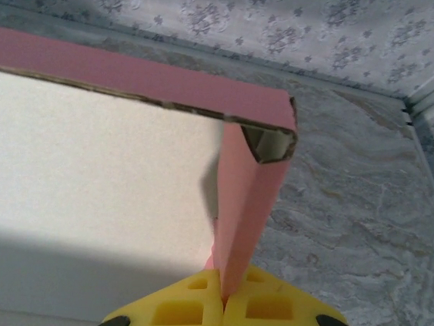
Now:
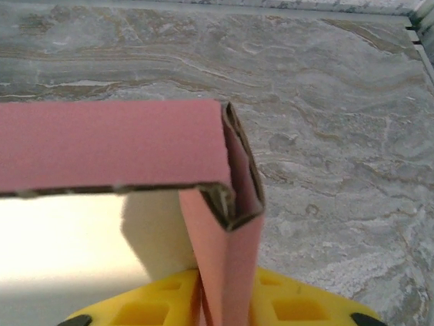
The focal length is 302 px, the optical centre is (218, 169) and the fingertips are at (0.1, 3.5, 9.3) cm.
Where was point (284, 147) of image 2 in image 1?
[292, 197]
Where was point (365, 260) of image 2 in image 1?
[357, 313]
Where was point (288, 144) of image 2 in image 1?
[296, 195]
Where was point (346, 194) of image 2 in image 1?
[343, 249]
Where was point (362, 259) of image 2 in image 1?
[354, 312]
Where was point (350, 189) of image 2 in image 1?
[347, 245]
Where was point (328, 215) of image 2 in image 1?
[326, 266]
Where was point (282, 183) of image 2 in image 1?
[288, 229]
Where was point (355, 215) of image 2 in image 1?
[349, 269]
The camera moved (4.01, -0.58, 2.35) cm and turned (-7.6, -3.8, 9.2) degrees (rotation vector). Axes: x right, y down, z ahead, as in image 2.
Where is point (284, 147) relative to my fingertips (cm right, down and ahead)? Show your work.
In image 1: (292, 197)
Lens distortion: small
Corrected for the turn = (292, 197) rotated by (7.6, 3.8, -9.2) degrees = (314, 143)
Shift in x = 314 - 284 = 30 px
Pixels from centre = 314 - 218 = 96 px
Depth = (focal length × move right - pixels from centre × move ahead) / shift = (302 × 4.01 - 96 × 2.35) / 30 = (1211.02 - 225.6) / 30 = 985.42 / 30 = 32.8 cm
Right of the camera = (x - centre x) × depth / focal length = (284 - 218) × 32.8 / 302 = 7.2 cm
Down from the camera = (y - centre y) × depth / focal length = (147 - 169) × 32.8 / 302 = -2.4 cm
Offset = (right, down, depth) - fingertips = (7.2, -2.4, 32.8) - (0.1, 3.5, 9.3) = (7.1, -5.9, 23.5) cm
If I closed now, would that point be between the fingertips? no
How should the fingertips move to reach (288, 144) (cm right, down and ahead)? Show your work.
In image 1: (296, 195)
Lens distortion: small
Corrected for the turn = (296, 195) rotated by (7.6, 3.8, -9.2) degrees = (318, 140)
Shift in x = 318 - 288 = 30 px
Pixels from centre = 318 - 218 = 100 px
Depth = (focal length × move right - pixels from centre × move ahead) / shift = (302 × 4.01 - 100 × 2.35) / 30 = (1211.02 - 235) / 30 = 976.02 / 30 = 32.5 cm
Right of the camera = (x - centre x) × depth / focal length = (288 - 218) × 32.5 / 302 = 7.5 cm
Down from the camera = (y - centre y) × depth / focal length = (144 - 169) × 32.5 / 302 = -2.7 cm
Offset = (right, down, depth) - fingertips = (7.5, -2.7, 32.5) - (0.1, 3.5, 9.3) = (7.4, -6.2, 23.2) cm
If I closed now, would that point be between the fingertips? no
